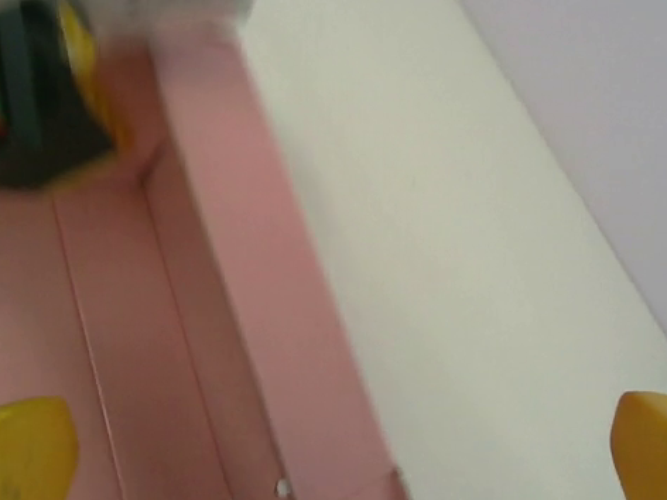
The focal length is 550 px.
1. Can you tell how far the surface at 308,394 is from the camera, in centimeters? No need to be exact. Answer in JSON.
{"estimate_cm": 15}
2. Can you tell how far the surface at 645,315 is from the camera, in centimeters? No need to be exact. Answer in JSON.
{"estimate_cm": 51}
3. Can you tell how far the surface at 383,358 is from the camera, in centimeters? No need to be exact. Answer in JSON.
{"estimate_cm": 32}
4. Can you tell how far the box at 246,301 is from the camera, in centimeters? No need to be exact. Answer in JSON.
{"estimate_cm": 15}
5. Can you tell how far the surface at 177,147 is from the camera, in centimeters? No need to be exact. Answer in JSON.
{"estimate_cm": 15}
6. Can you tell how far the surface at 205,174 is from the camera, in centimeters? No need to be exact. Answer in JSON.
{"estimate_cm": 15}
